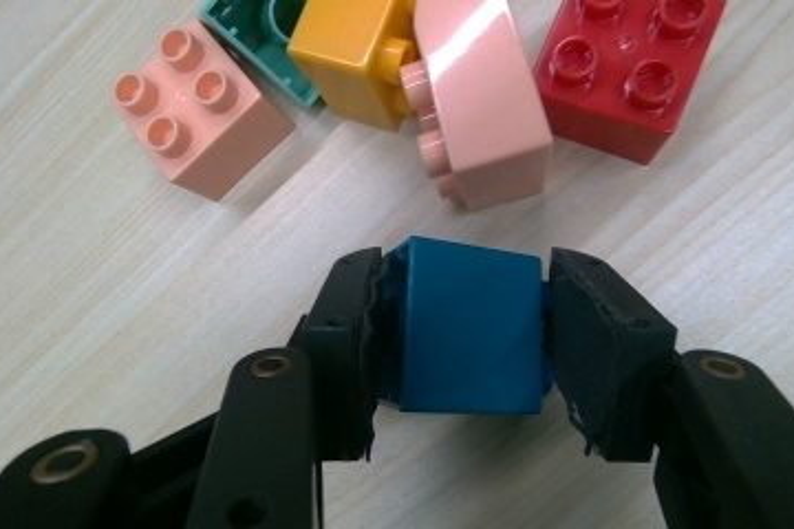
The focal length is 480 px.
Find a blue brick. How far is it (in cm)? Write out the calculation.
Location: (470, 325)
Endpoints: (465, 245), (465, 411)
Size in pixels = 411 - 245 = 166 px
Actual size ~ 3.1 cm
Depth = focal length * actual size / size in pixels = 480 * 3.1 / 166 = 9.0 cm
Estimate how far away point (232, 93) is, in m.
0.114
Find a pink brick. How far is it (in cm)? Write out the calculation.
Location: (201, 106)
Endpoints: (150, 153), (242, 70)
Size in pixels = sqrt((242 - 150)**2 + (153 - 70)**2) = 124 px
Actual size ~ 3.0 cm
Depth = focal length * actual size / size in pixels = 480 * 3.0 / 124 = 11.6 cm
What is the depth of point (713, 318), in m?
0.107
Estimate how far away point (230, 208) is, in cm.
13.5
